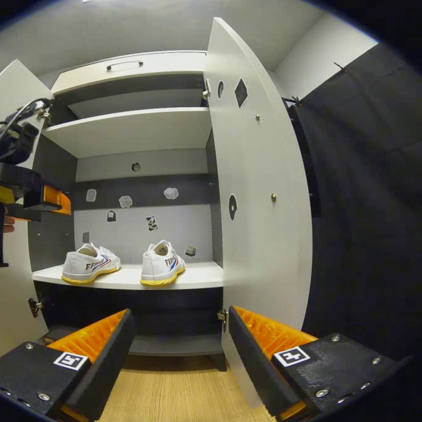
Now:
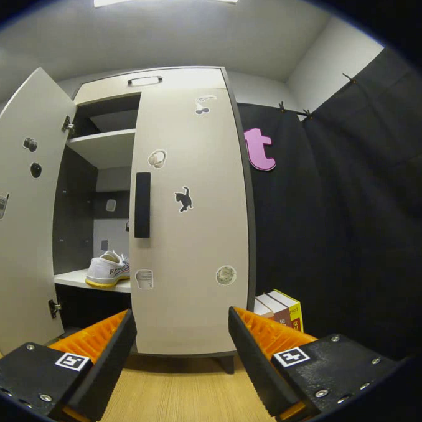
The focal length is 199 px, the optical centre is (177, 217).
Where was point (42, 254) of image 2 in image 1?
[17, 249]
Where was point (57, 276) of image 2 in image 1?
[35, 272]
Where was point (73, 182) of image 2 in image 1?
[50, 173]
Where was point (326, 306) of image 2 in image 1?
[320, 296]
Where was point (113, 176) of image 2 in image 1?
[94, 165]
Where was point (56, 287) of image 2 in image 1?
[35, 284]
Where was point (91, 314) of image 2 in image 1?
[76, 312]
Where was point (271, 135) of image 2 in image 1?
hidden
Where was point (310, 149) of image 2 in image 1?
[299, 136]
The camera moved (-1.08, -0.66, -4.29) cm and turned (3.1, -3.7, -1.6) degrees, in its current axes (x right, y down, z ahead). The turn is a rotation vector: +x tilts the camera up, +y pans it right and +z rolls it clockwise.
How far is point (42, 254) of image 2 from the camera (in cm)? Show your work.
In image 1: (17, 249)
Lens distortion: too large to triangulate
Depth by eye ≈ 42.6 cm
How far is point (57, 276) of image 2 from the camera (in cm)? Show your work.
In image 1: (35, 272)
Lens distortion: too large to triangulate
Depth by eye ≈ 48.5 cm
